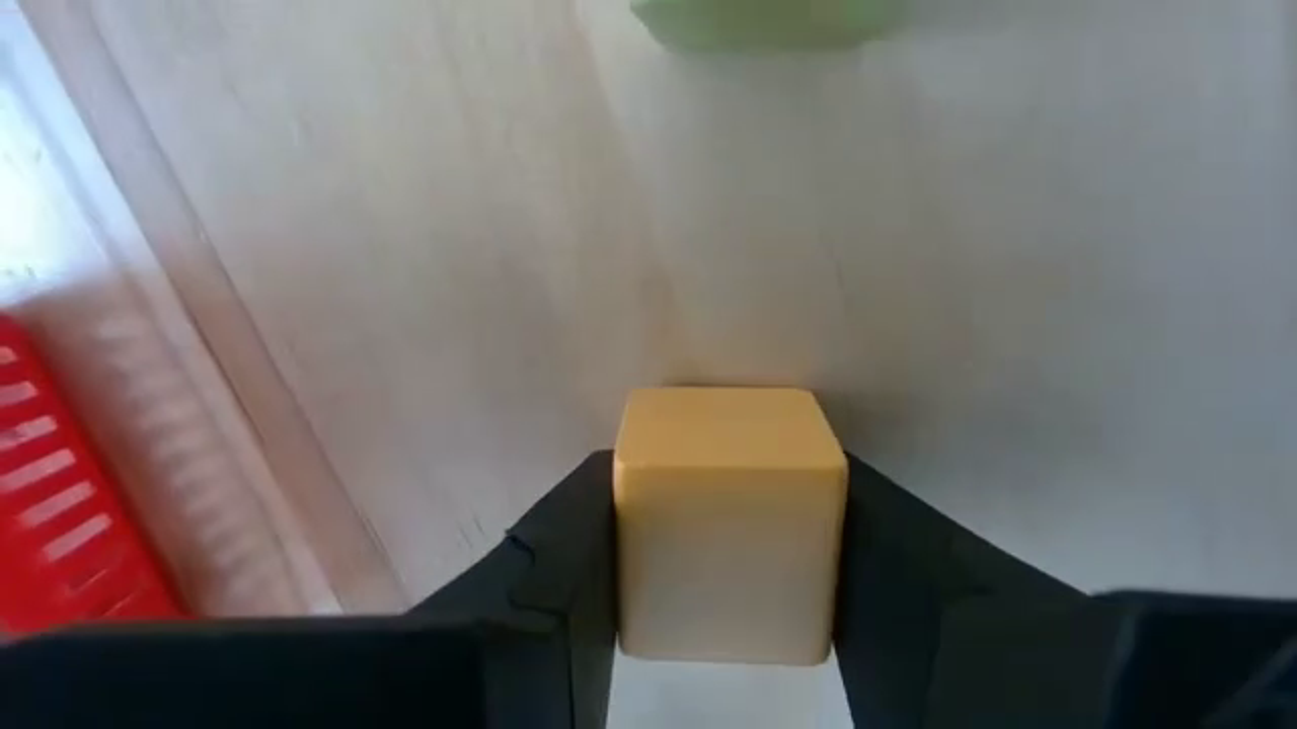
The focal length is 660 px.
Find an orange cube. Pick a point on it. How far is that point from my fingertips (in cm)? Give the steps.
Where the fingertips would meet: at (714, 485), depth ≈ 11.0 cm
Orange cube: at (728, 521), depth ≈ 8.5 cm
Forward = object depth - fingertip depth = 8.5 - 11.0 = -2.5 cm
Right of the fingertips ≈ 0.0 cm
Down from the fingertips ≈ 0.0 cm
Straight-line distance = √(forward² + right² + down²) = √((-2.5)² + 0.0² + 0.0²) = 2.5 cm
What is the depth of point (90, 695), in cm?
3.6
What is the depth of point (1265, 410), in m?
0.104
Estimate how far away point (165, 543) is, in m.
0.138
